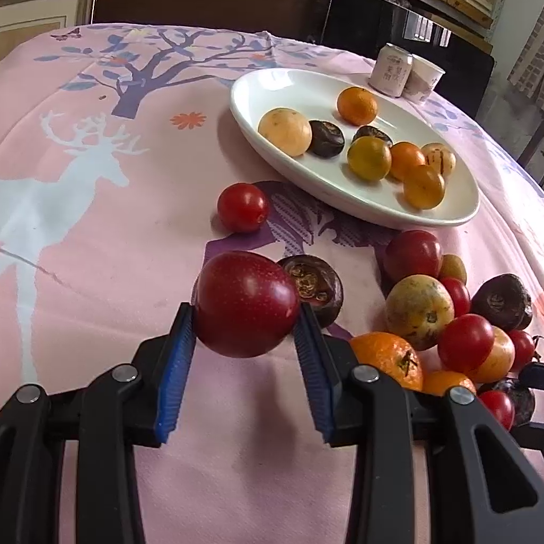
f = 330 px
The white oval plate at (450, 210) is the goal: which vertical direction on screen gets the dark red plum there? Answer in JSON. -> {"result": "up"}
Looking at this image, is the dark red plum too wide for a gripper whose fingers open to 0.05 meters? Answer in JSON. -> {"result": false}
Does the lone tomato at (242, 208) measure narrower than 0.014 meters? Answer in JSON. -> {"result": false}
Reply with right or left: which side of the white oval plate at (450, 210) is the dark red plum on in the image? Answer in JSON. -> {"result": "left"}
Pick the lone tomato at (242, 208) as your reference: is the white oval plate at (450, 210) to the left or to the right in the frame? Answer in JSON. -> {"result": "right"}
quick depth q: does the white oval plate at (450, 210) need to go farther from the cam or closer to the cam to get to the dark red plum? Answer in JSON. -> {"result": "closer"}
Up or down: where is the lone tomato at (242, 208) in the image relative to the dark red plum? Answer in JSON. -> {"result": "up"}
To be at the lone tomato at (242, 208), must the dark red plum go farther from the camera or closer to it? Answer in JSON. -> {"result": "farther"}
